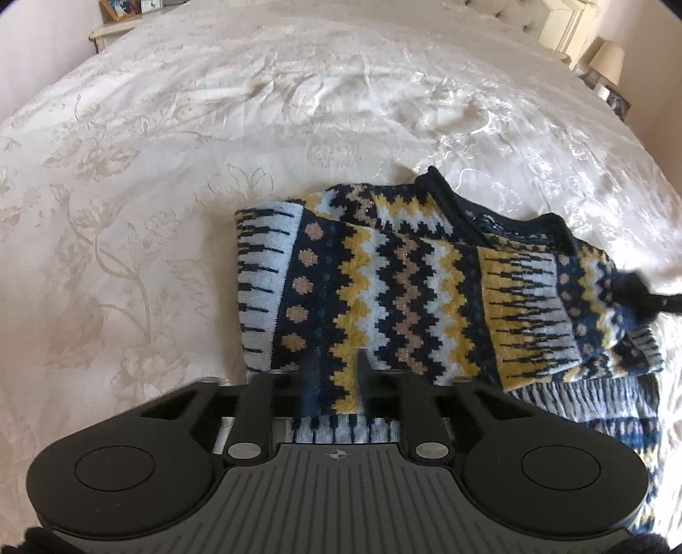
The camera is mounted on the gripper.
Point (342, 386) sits 0.163 m from the camera.
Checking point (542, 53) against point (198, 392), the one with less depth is point (198, 392).
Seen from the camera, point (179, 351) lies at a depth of 0.163 m.
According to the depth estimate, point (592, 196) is 0.346 m from the camera.
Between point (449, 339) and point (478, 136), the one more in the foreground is point (449, 339).
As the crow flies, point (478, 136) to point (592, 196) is 0.209 m.
